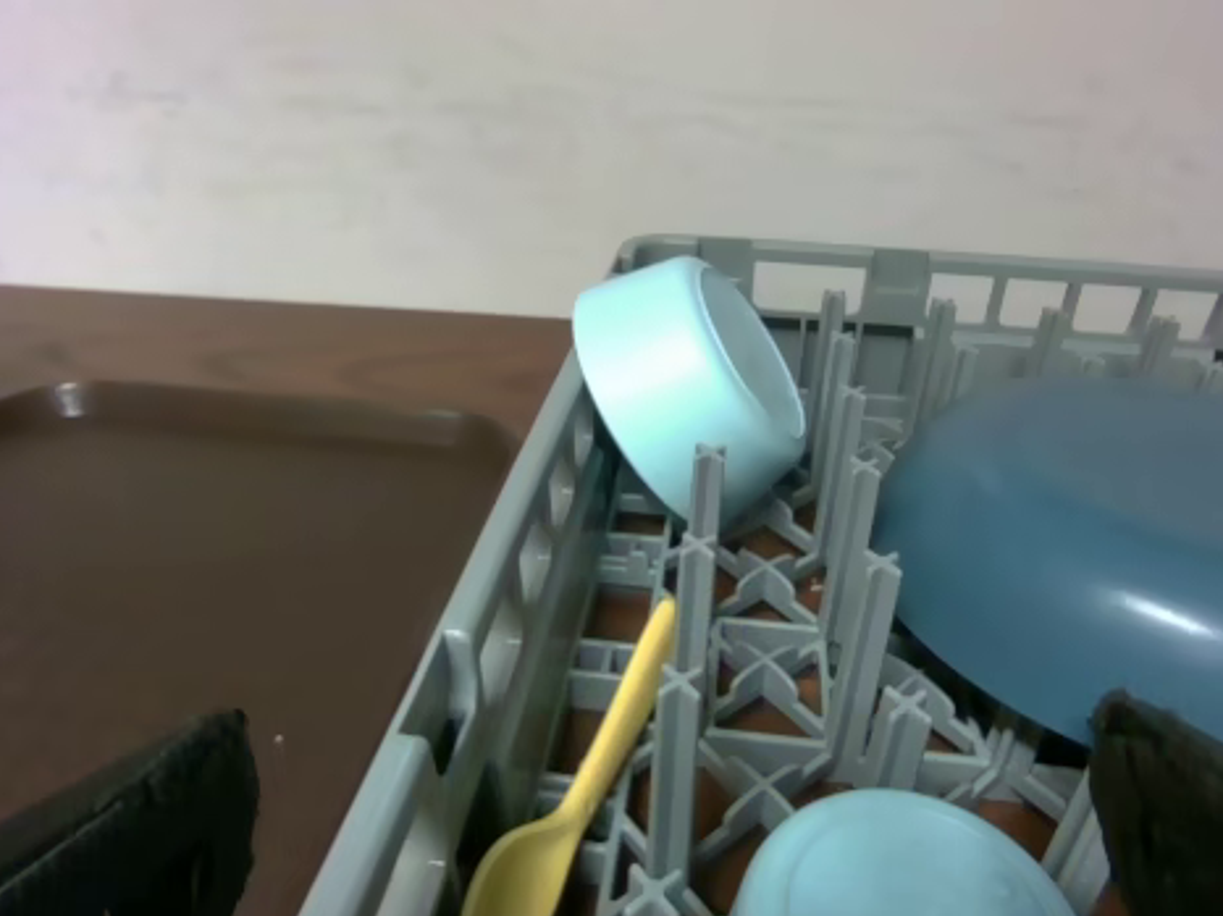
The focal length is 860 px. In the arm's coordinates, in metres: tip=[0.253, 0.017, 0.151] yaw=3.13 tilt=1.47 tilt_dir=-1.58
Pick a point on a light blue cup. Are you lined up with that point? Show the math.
Light blue cup: pixel (891, 880)
Spot straight below the gripper: below the picture
Gap right in the picture ≈ 0.039 m
Gap up in the picture ≈ 0.022 m
Picture right, in the arm's axes = (cos(yaw), sin(yaw)) = (cos(3.13), sin(3.13)) = (-1.000, 0.012)
Picture up, in the arm's axes = (-sin(yaw), cos(yaw)) = (-0.012, -1.000)
Move = gap right × picture right + gap up × picture up = 0.039 × (-1.000, 0.012) + 0.022 × (-0.012, -1.000) = (-0.039, -0.022) m
New position = tip + move = (0.253, 0.017) + (-0.039, -0.022) = (0.214, -0.005) m
Length of the move = √((-0.039)² + (-0.022)²) = 0.045 m
Lined up (within 0.02 m)? 0.045 ≥ 0.02, so no
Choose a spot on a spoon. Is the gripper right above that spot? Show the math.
Spoon: pixel (586, 786)
Spot straight below the gripper: below the picture
Gap right in the picture ≈ -0.020 m
Gap up in the picture ≈ 0.101 m
Picture right, in the arm's axes = (cos(yaw), sin(yaw)) = (cos(3.13), sin(3.13)) = (-1.000, 0.012)
Picture up, in the arm's axes = (-sin(yaw), cos(yaw)) = (-0.012, -1.000)
Move = gap right × picture right + gap up × picture up = -0.020 × (-1.000, 0.012) + 0.101 × (-0.012, -1.000) = (0.019, -0.101) m
New position = tip + move = (0.253, 0.017) + (0.019, -0.101) = (0.272, -0.084) m
Length of the move = √(0.019² + (-0.101)²) = 0.103 m
Lined up (within 0.02 m)? 0.103 ≥ 0.02, so no
